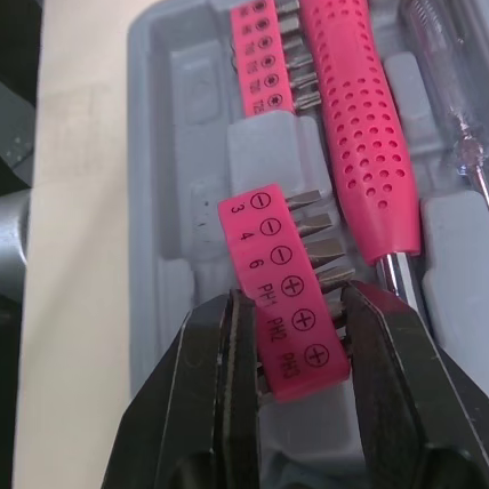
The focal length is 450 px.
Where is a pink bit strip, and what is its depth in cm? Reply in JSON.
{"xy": [281, 270], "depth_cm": 10.0}
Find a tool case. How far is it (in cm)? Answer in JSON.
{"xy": [185, 128], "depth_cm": 15.9}
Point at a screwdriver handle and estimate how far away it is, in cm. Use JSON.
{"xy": [361, 128], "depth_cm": 12.6}
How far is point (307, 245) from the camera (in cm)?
10.8
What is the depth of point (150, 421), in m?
0.06
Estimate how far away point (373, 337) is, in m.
0.08
